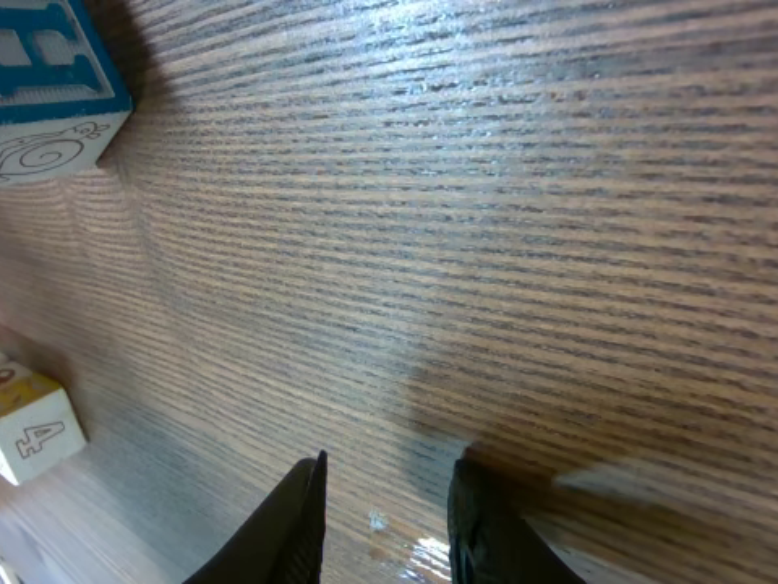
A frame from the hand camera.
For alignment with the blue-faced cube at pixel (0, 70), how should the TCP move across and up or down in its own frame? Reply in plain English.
It's 2.8in to the left and 2.7in up in the gripper's frame.
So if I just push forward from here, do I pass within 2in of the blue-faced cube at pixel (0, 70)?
No.
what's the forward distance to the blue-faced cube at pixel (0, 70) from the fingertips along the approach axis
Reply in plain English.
Something like 1.2in.
